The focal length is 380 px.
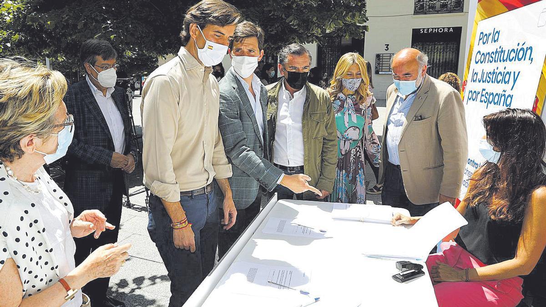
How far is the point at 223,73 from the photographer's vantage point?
7805 mm

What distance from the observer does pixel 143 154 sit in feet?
6.42

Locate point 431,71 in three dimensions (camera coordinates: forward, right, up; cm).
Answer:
(2031, 840, 436)

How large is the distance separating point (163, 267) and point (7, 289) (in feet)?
8.40

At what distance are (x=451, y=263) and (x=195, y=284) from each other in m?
1.42

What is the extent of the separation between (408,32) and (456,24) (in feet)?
7.47

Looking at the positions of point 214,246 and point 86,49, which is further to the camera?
point 86,49

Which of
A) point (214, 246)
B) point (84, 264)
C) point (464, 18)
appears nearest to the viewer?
point (84, 264)

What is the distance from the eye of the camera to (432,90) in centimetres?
295

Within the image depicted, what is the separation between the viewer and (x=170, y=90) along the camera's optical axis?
6.19ft

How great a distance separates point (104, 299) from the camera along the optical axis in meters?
2.85

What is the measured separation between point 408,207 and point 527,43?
4.93 ft

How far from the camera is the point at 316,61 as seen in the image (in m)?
21.1

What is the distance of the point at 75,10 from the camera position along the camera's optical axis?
4.91m

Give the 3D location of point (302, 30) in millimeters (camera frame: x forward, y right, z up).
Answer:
(6125, 476, 1963)

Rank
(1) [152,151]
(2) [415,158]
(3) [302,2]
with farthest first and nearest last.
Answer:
(3) [302,2], (2) [415,158], (1) [152,151]

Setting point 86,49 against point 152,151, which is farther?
point 86,49

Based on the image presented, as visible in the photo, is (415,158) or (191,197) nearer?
(191,197)

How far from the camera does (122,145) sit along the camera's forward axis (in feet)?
9.95

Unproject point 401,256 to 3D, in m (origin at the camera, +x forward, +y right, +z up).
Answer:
(1.81, 0.60, -0.49)

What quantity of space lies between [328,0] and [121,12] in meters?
2.92

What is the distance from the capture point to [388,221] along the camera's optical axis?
2.28 metres

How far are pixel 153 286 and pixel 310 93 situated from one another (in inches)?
82.0
